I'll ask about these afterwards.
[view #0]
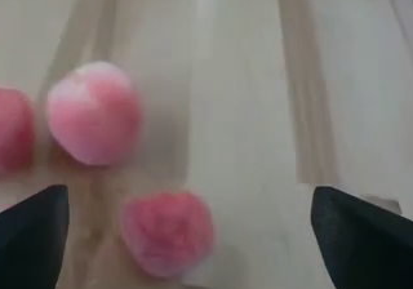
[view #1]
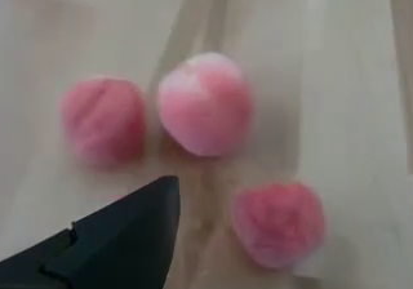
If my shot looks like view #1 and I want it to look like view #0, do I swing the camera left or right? Right
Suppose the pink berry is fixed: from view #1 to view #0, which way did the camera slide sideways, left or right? Right
